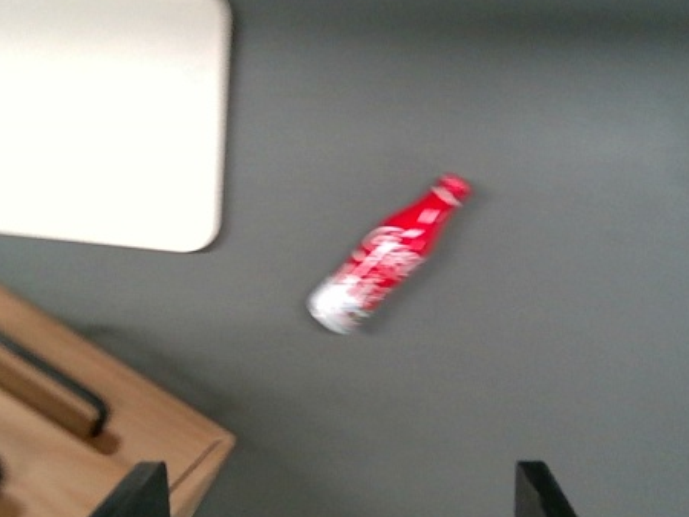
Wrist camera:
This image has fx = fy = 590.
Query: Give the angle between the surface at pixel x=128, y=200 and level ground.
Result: 0 degrees
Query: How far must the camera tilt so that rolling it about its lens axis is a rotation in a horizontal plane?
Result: 11 degrees
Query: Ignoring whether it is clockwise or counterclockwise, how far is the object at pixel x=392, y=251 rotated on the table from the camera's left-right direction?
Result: 47 degrees
